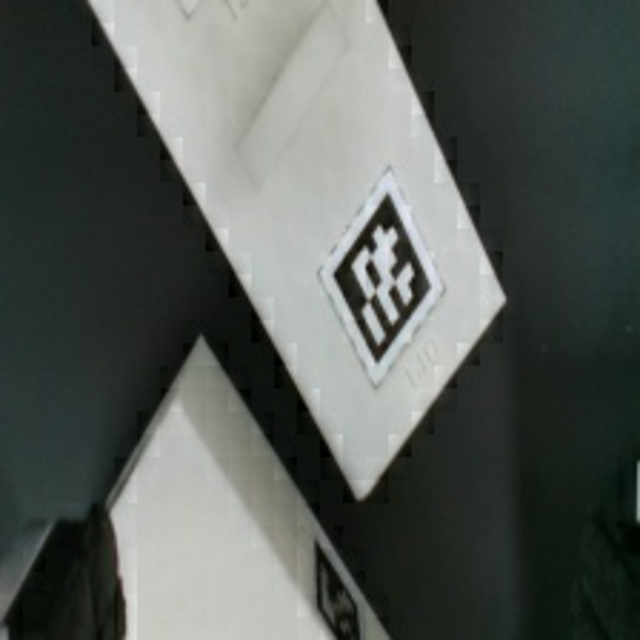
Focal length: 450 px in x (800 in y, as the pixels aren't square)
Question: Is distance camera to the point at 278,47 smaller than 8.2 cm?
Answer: no

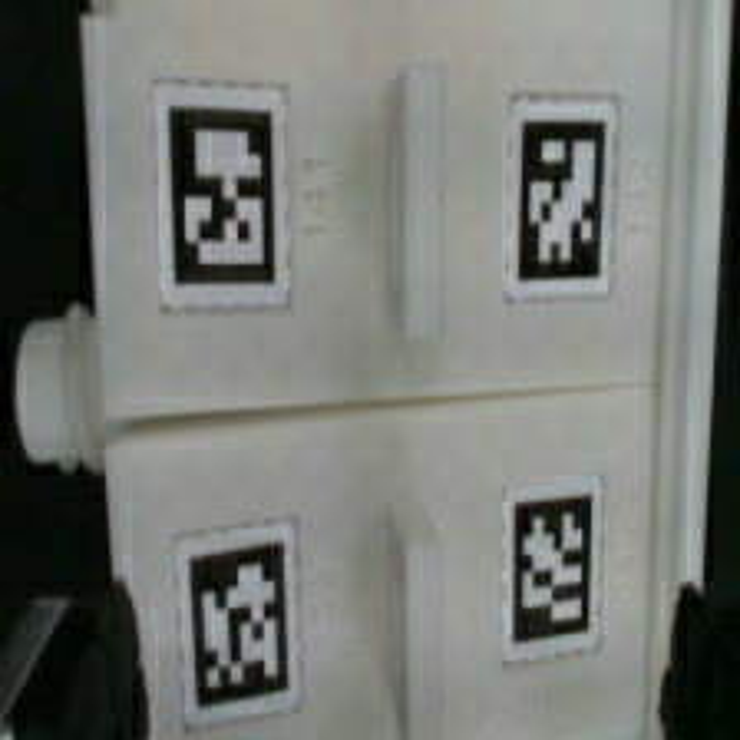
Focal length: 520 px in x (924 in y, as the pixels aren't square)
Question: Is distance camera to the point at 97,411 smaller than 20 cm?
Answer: yes

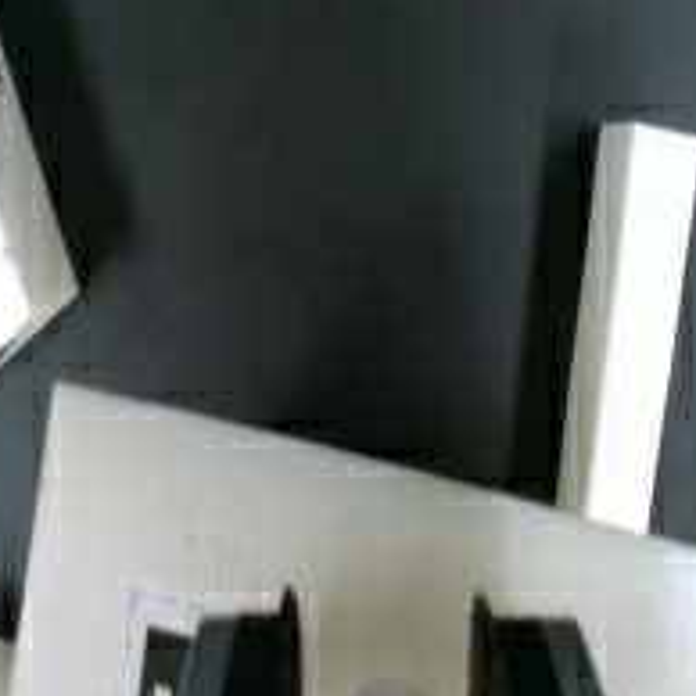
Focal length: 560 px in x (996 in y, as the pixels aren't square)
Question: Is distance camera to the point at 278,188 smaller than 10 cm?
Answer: no

